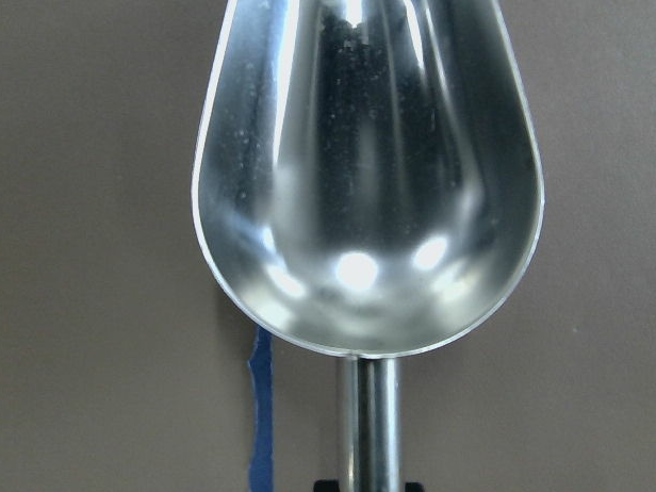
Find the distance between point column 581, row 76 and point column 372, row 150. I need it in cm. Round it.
9 cm.
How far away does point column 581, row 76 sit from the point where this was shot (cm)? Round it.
19 cm.
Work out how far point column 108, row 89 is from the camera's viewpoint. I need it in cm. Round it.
19 cm.
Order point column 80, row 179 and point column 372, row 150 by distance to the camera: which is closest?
Point column 372, row 150.
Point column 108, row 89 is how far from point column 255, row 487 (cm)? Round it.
17 cm.
